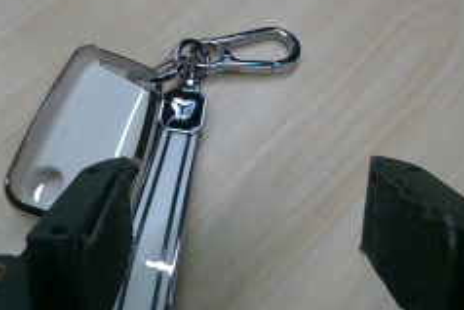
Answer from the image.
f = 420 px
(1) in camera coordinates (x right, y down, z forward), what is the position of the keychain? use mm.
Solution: (-32, -16, 147)
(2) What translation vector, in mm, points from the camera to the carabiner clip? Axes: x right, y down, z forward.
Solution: (2, -45, 171)
